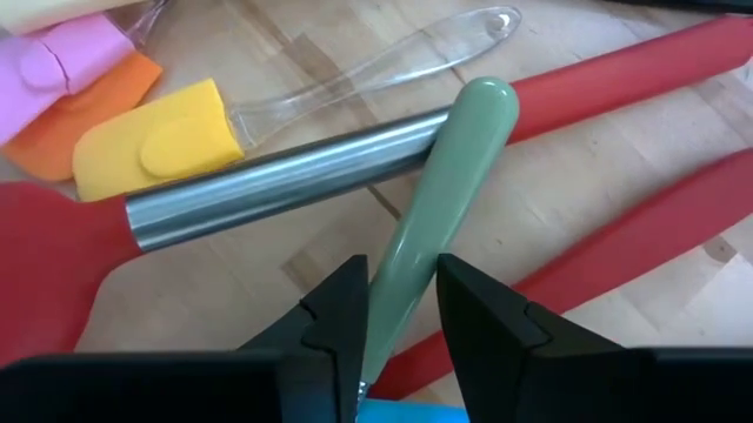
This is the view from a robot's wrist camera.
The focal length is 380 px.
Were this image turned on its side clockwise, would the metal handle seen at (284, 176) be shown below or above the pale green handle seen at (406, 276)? Above.
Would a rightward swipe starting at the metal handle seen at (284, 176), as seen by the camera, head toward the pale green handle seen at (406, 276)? Yes.
